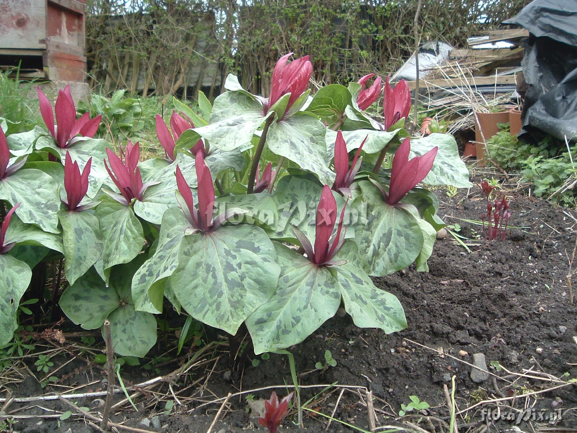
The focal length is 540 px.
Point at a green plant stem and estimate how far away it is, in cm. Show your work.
Position in the image: (258, 155)
Endpoints: (247, 193), (269, 116)
Size in the image = sqrt((269 - 247)^2 + (193 - 116)^2) = 80 px
Physical size ≈ 9.3 cm
Depth = focal length * physical size / size in the image = 540 * 9.3 / 80 = 62.8 cm
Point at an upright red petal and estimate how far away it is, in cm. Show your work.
Position in the image: (204, 192)
Endpoints: (200, 151), (207, 231)
Size in the image = sqrt((207 - 200)^2 + (231 - 151)^2) = 80 px
Physical size ≈ 8.0 cm
Depth = focal length * physical size / size in the image = 540 * 8.0 / 80 = 54.0 cm
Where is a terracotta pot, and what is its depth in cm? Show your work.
Position in the image: (487, 130)
Endpoints: (476, 158), (494, 112)
Size in the image = sqrt((494 - 476)^2 + (158 - 112)^2) = 49 px
Physical size ≈ 17.4 cm
Depth = focal length * physical size / size in the image = 540 * 17.4 / 49 = 191.8 cm
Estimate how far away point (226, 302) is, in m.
0.53
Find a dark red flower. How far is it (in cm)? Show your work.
Position in the image: (408, 171)
Endpoints: (387, 202), (435, 146)
Size in the image = sqrt((435 - 387)^2 + (202 - 146)^2) = 74 px
Physical size ≈ 8.2 cm
Depth = focal length * physical size / size in the image = 540 * 8.2 / 74 = 59.8 cm
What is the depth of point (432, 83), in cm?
251.3
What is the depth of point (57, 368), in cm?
71.5
